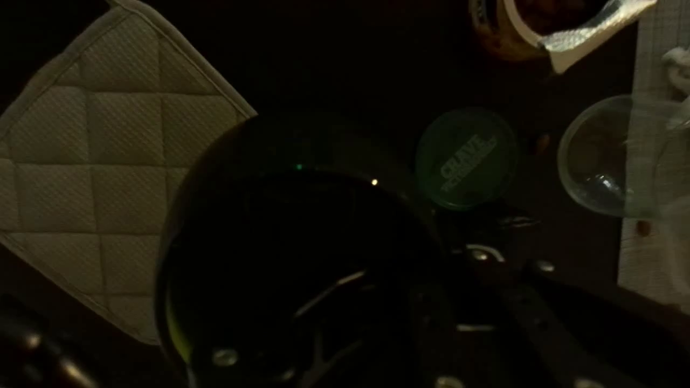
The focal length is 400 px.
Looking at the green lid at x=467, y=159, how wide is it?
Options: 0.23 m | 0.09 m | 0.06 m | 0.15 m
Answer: 0.09 m
